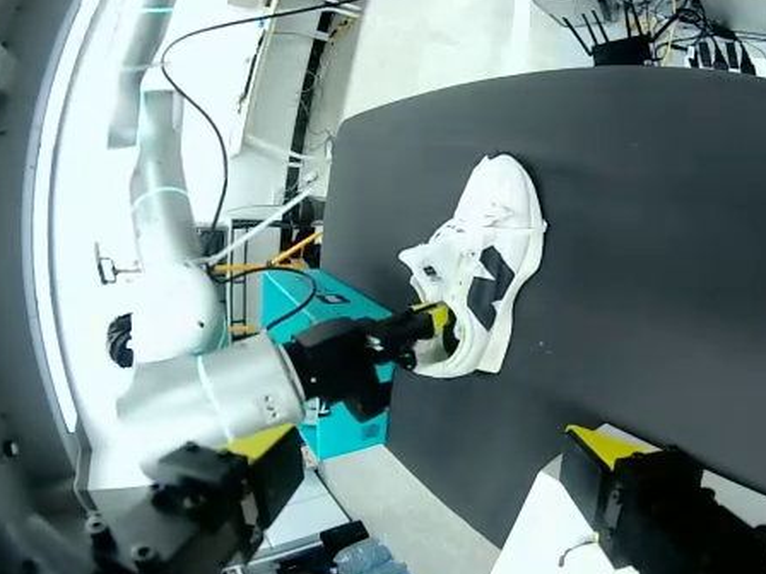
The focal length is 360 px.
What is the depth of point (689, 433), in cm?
28.0
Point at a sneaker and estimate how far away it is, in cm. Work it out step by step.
Pixel: (481, 255)
Endpoints: (427, 374), (508, 156)
Size in pixels = √((508 - 427)² + (374 - 156)²) = 233 px
Actual size ≈ 28.1 cm
Distance = focal length · actual size / size in pixels = 360 · 28.1 / 233 = 43.4 cm
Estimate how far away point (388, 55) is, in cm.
199.1
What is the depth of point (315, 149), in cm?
290.0
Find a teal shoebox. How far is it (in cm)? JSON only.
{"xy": [334, 433], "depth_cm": 63.1}
